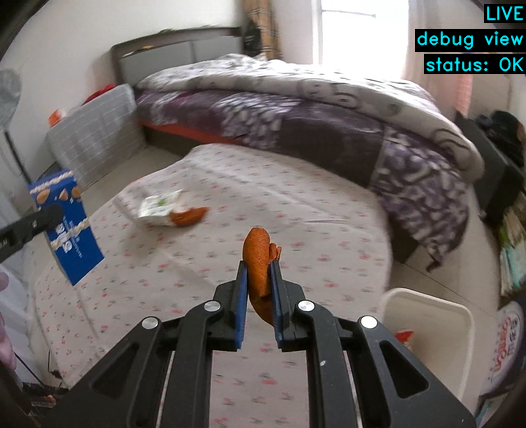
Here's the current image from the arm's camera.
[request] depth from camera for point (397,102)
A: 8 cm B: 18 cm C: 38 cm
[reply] C
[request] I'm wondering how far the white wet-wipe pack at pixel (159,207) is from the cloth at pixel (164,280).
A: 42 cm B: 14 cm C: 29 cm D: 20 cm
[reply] B
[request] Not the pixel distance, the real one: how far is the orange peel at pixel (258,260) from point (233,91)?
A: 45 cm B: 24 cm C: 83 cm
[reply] C
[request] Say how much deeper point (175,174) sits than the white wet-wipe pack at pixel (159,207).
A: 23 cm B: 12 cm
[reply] B
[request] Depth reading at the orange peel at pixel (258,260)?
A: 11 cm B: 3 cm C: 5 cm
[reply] A
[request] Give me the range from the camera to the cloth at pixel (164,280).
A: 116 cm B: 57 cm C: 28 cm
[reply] C
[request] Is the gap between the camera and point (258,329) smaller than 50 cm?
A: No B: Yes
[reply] B
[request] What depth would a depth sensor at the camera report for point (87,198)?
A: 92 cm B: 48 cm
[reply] A
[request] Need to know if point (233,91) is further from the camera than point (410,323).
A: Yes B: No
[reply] A
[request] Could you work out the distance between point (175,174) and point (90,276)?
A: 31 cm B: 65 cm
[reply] A
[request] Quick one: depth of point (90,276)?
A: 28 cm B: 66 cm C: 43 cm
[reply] A
